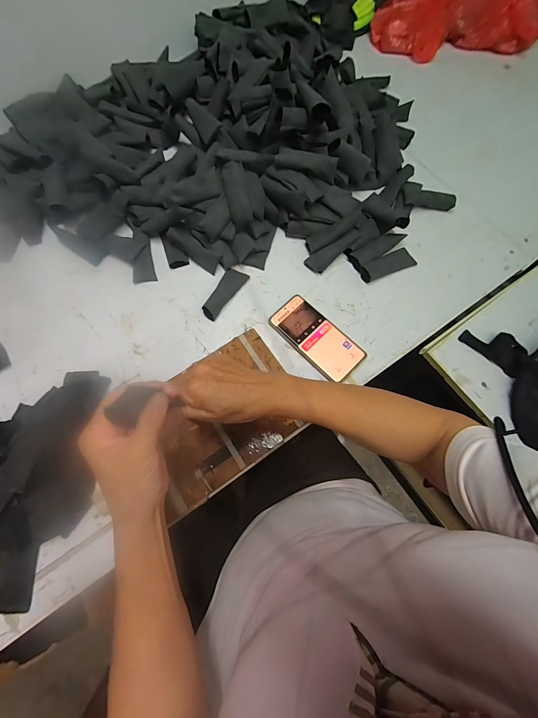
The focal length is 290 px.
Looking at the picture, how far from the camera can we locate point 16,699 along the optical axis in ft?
3.088

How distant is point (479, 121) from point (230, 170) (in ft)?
2.358

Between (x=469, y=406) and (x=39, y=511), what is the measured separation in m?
0.659

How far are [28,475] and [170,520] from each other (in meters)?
0.210

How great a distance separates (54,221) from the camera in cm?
54.7

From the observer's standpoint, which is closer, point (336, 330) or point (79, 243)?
point (336, 330)

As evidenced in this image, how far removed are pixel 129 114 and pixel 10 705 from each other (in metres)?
1.736

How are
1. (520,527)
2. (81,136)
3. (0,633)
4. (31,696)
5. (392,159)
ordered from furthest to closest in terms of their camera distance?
1. (31,696)
2. (392,159)
3. (81,136)
4. (0,633)
5. (520,527)

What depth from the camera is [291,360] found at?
483 mm

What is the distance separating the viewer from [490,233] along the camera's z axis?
57.3 centimetres

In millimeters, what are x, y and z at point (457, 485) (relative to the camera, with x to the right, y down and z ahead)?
(166, 112, 261)

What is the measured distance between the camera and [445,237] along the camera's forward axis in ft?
1.891

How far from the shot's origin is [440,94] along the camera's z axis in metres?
0.821

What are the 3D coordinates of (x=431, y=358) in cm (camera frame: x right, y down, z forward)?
(26.8, -0.1, 48.5)

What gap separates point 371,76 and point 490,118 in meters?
0.331

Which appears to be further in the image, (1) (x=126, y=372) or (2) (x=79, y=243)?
(2) (x=79, y=243)

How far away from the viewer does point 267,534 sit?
37.2 cm

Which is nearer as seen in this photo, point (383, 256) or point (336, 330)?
point (336, 330)

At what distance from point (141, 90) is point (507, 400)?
0.928 metres

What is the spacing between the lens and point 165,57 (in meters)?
0.614

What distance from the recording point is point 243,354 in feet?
1.559

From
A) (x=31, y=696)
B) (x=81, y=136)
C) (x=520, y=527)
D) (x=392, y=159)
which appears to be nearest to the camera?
(x=520, y=527)

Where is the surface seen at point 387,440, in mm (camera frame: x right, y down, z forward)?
(123, 84, 306)
